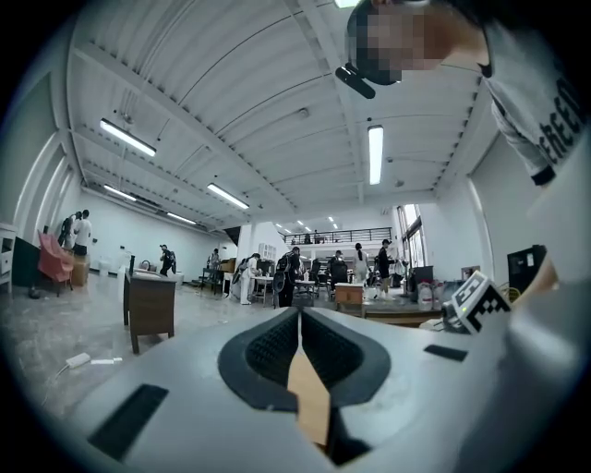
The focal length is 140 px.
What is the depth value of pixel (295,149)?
About 207 cm.
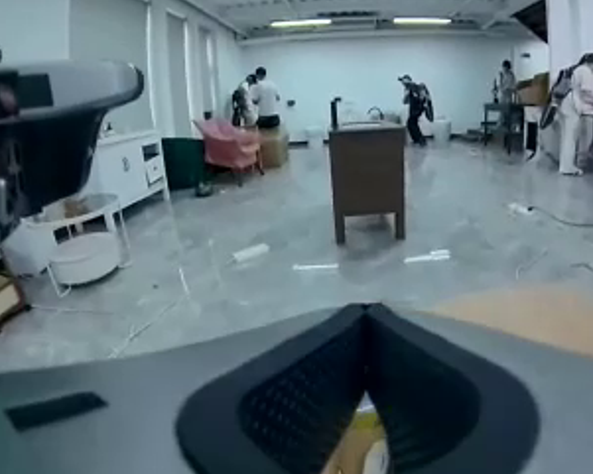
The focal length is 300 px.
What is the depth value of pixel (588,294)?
About 102 cm.
